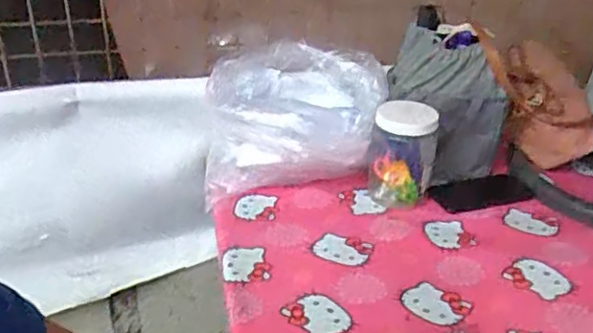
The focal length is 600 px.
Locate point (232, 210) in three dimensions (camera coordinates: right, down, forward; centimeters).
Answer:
(-10.3, 7.1, 96.2)

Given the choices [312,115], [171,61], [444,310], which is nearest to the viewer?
[444,310]

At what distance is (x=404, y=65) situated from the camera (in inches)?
41.19

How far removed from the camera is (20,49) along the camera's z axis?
967 mm

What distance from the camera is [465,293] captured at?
798 mm

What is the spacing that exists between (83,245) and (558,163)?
88.5 cm

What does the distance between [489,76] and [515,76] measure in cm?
6.3

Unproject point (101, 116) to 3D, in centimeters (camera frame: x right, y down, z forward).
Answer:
(-34.4, -8.8, 105.3)

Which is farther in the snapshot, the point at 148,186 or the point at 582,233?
the point at 148,186

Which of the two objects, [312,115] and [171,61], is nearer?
[312,115]

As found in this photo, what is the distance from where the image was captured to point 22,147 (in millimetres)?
1059

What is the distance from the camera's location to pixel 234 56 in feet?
3.331

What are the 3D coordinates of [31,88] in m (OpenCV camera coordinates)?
(-0.443, -0.130, 0.997)

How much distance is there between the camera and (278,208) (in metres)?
0.976

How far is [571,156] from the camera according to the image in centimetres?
106.9

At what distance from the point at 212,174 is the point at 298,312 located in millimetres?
326

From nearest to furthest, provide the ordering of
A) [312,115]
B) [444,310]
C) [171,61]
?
[444,310]
[312,115]
[171,61]

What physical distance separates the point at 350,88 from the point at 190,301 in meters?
0.510

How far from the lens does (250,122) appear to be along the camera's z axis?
3.019 feet

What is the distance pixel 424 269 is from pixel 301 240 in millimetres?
182

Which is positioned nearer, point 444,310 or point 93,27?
point 444,310

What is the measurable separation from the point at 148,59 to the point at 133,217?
30.4 cm

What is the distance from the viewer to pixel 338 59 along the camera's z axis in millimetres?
1016
